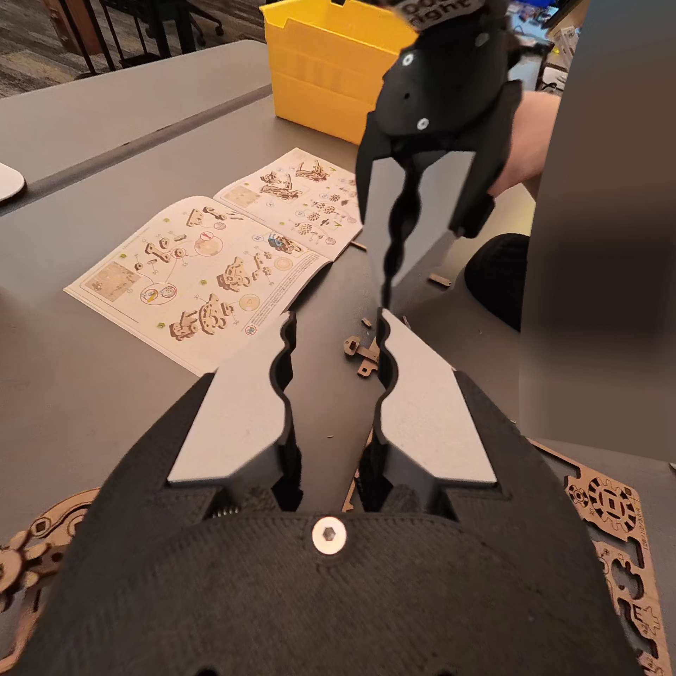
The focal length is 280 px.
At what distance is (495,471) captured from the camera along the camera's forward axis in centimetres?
6.4

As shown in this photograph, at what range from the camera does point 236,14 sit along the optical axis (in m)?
2.923

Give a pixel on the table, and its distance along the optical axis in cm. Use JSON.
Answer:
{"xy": [91, 384], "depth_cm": 17.3}

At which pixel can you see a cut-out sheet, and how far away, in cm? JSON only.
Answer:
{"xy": [618, 541], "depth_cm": 17.5}

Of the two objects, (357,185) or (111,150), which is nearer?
(357,185)

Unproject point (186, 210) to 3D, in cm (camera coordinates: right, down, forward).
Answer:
(-13.2, -11.1, 24.7)

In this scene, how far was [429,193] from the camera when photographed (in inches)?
6.43

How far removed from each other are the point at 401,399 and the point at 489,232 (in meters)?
0.333

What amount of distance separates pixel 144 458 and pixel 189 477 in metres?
0.014

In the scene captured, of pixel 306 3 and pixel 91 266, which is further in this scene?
pixel 306 3

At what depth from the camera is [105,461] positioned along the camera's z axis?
0.153 m

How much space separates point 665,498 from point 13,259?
494 mm

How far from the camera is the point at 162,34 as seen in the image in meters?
1.342

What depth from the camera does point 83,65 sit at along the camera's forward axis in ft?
6.112

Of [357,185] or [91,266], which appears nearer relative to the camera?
[357,185]

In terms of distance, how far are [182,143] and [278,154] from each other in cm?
10.9

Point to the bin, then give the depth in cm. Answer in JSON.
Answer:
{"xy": [321, 84], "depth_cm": 35.3}

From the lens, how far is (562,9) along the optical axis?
73.4 centimetres

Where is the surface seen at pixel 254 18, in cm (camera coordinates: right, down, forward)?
(-87.1, -333.9, 296.7)

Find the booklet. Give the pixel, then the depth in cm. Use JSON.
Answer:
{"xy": [205, 270], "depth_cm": 22.1}

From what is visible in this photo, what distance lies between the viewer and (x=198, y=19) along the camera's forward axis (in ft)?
8.687
